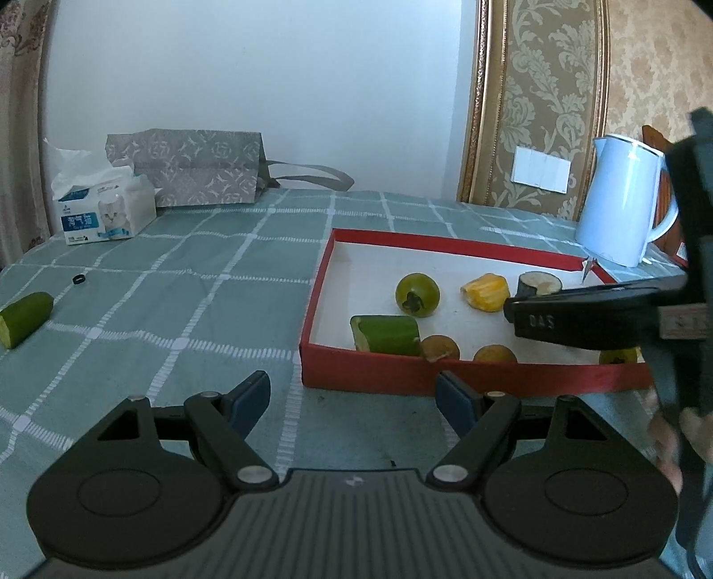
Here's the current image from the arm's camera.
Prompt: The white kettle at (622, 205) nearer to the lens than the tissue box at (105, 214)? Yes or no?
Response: No.

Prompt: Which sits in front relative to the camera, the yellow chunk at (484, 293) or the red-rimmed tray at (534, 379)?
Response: red-rimmed tray

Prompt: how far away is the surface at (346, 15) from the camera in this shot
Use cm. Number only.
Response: 57.9

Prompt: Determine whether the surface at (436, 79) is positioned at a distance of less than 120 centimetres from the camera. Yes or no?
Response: Yes.

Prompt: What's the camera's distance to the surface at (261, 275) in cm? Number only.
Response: 31.4

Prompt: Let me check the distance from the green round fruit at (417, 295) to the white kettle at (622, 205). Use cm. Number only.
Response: 50.2

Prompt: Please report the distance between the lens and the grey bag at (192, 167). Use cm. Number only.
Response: 46.5

